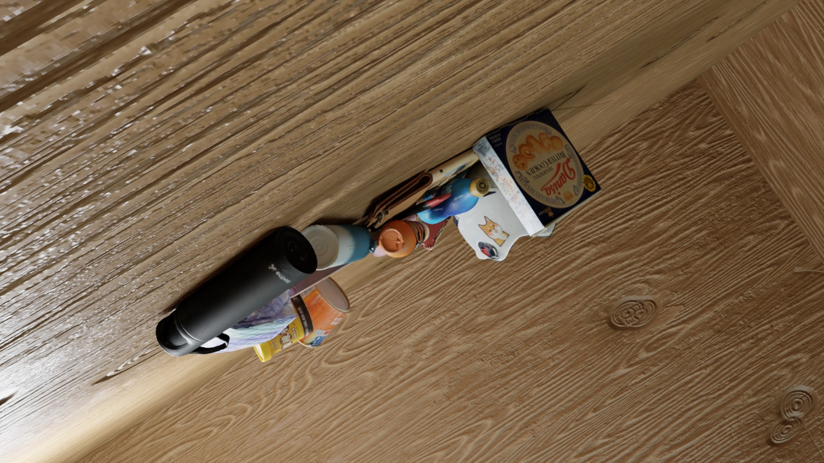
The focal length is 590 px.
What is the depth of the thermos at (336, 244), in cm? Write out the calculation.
Opposite edges: (301, 233), (371, 233)
True span across the view ≈ 10.8 cm
Span in pixels = 371 - 301 = 70 px
Depth = focal length · true span / span in pixels = 590 · 10.8 / 70 = 91.0 cm
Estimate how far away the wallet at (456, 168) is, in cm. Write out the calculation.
Opposite edges: (429, 185), (478, 158)
True span across the view ≈ 9.7 cm
Span in pixels = √((478 - 429)² + (185 - 158)²) = 56 px
Depth = focal length · true span / span in pixels = 590 · 9.7 / 56 = 102.2 cm
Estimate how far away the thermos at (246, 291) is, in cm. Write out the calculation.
Opposite edges: (168, 353), (305, 237)
True span across the view ≈ 23.6 cm
Span in pixels = √((305 - 168)² + (353 - 237)²) = 180 px
Depth = focal length · true span / span in pixels = 590 · 23.6 / 180 = 77.4 cm
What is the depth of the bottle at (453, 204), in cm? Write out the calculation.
Opposite edges: (419, 218), (488, 182)
True span across the view ≈ 14.5 cm
Span in pixels = √((488 - 419)² + (218 - 182)²) = 78 px
Depth = focal length · true span / span in pixels = 590 · 14.5 / 78 = 109.7 cm
